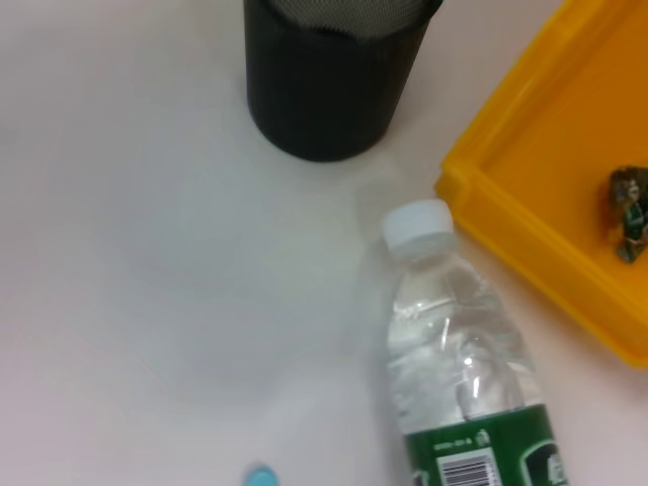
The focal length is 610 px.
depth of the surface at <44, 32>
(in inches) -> approximately 12.8 in
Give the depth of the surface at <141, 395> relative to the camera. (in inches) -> approximately 10.7 in
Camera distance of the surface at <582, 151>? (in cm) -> approximately 33.7 cm
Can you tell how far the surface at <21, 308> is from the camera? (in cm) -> approximately 27.8 cm
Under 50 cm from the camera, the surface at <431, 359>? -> yes
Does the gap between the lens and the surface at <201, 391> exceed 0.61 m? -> no
